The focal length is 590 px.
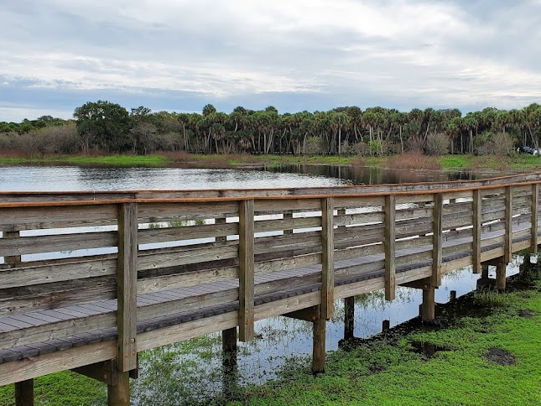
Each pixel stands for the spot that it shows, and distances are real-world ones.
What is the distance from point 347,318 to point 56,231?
11329mm

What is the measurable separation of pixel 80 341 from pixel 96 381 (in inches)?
109

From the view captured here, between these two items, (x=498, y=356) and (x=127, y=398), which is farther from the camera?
(x=498, y=356)

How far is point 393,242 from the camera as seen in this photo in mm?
8694

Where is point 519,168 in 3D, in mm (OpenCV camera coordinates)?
(28291, -3956, 65605)

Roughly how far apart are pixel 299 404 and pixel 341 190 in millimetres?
7787

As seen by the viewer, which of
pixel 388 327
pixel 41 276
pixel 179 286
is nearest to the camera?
pixel 41 276

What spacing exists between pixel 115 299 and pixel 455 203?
654 cm

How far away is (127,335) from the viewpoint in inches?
224

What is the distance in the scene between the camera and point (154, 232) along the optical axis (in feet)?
19.5

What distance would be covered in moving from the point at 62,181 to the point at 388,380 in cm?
4248

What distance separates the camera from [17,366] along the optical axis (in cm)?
509

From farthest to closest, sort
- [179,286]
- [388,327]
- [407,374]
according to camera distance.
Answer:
1. [388,327]
2. [407,374]
3. [179,286]

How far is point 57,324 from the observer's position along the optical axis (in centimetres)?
538

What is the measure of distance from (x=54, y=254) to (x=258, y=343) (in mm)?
8145

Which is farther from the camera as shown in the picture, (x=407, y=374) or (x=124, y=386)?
(x=407, y=374)

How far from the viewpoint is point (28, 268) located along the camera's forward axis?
16.6 ft

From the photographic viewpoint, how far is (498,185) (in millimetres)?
11039

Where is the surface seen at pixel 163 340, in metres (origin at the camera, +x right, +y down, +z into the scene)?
(-1.08, 1.40, 6.12)

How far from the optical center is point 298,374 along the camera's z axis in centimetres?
795

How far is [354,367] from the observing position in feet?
26.3

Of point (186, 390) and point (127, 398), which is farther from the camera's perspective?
point (186, 390)

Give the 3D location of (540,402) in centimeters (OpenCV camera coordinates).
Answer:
(305, 225, 650)
